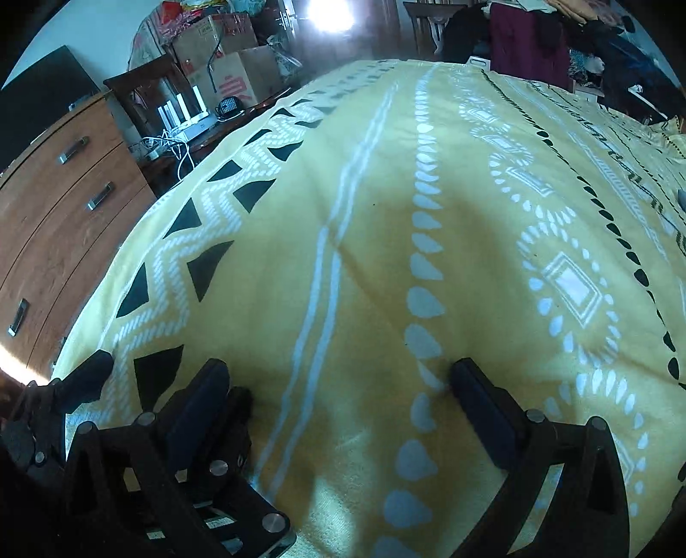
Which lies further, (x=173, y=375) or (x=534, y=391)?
(x=173, y=375)

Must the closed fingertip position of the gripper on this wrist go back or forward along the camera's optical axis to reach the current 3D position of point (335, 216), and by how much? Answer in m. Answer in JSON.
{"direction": "forward", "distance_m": 0.054}

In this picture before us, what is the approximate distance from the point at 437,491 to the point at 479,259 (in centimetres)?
12.9

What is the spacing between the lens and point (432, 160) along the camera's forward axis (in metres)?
0.222

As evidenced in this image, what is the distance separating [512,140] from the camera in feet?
0.829

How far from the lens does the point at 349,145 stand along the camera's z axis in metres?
0.255

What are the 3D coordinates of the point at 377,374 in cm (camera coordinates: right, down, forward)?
(1.6, 4.0, 11.5)

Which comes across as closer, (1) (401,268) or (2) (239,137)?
(1) (401,268)

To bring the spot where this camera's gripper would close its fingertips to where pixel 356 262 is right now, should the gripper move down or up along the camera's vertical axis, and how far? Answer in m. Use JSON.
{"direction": "up", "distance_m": 0.051}

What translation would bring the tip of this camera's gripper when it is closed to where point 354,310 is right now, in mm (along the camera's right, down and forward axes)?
(6, -24, 7)

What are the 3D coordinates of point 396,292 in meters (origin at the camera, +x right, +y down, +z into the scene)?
(0.030, 0.003, 0.140)

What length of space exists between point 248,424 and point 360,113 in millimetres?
394

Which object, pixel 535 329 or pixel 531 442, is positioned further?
pixel 535 329

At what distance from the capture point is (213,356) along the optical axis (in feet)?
0.423

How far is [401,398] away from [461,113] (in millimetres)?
413

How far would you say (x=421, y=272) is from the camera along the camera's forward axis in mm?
146

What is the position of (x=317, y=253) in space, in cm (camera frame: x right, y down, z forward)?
(-1.5, -2.1, 16.4)

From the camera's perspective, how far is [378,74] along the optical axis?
0.560m

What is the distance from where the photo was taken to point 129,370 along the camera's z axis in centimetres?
12.8

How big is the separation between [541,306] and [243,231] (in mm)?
208

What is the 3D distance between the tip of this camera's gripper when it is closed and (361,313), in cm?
2.5

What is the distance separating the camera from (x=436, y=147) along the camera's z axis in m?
0.239

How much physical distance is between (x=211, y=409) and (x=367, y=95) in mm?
520

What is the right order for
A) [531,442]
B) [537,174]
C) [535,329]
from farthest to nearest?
[537,174] → [535,329] → [531,442]

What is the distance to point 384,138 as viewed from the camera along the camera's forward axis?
0.262 meters

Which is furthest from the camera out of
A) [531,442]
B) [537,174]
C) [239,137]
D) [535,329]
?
[239,137]

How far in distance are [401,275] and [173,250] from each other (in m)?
0.188
